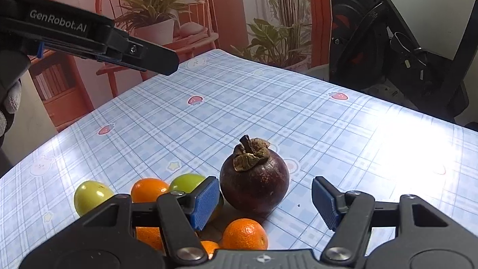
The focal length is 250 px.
Operator: In this image, is the mangosteen narrower than 92 millimetres? (Y/N)
Robot: Y
Operator: How far is the mangosteen at x=254, y=179 located from the counter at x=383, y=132 (millimetres)?
Robot: Approximately 188 millimetres.
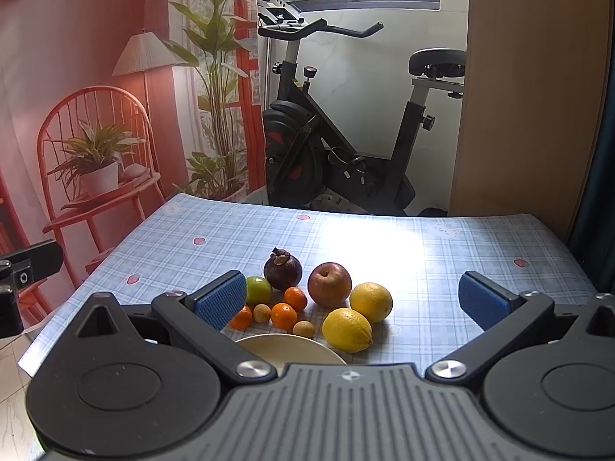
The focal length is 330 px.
Operator: How far is the cream plate at x=286, y=348 located from the wooden panel at x=532, y=76 (millimetres)?
Robot: Approximately 684 millimetres.
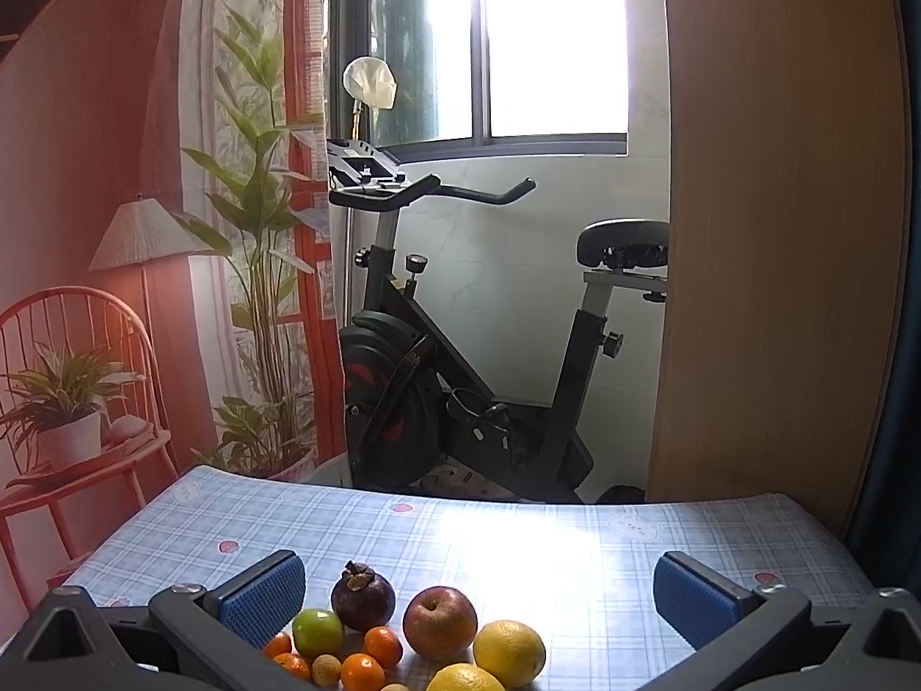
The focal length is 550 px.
Operator: How far is the green fruit at x=318, y=631 located from the apple at x=439, y=623 (millimetres)?
Robot: Approximately 110 millimetres.
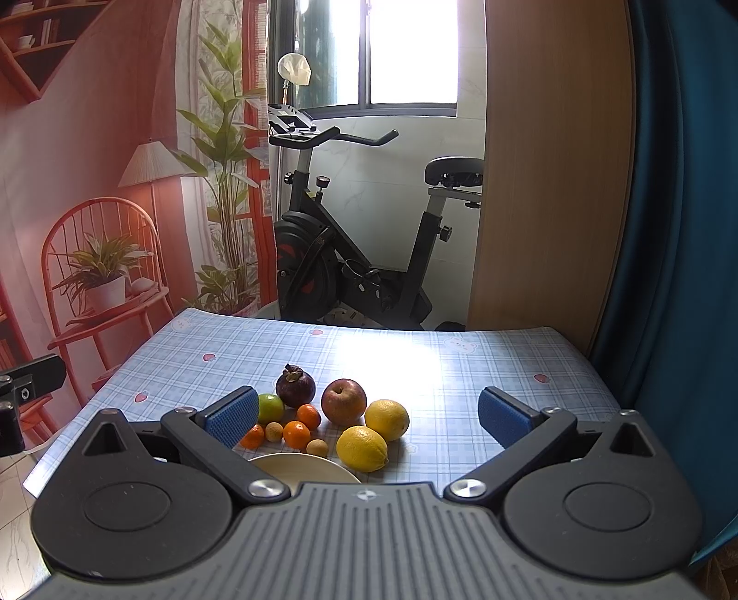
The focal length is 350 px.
Operator: How far is the cream plate at x=305, y=469 located from the blue checked tablecloth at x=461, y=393 (millimetres)?
Robot: Approximately 284 millimetres.
